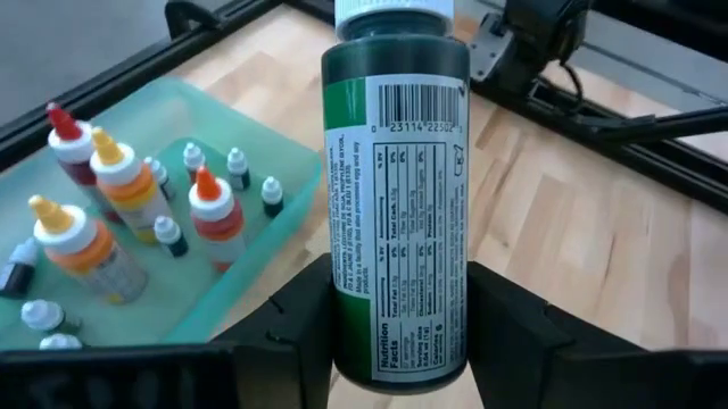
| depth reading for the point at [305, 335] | 6.7 cm. |
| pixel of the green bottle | [395, 205] |
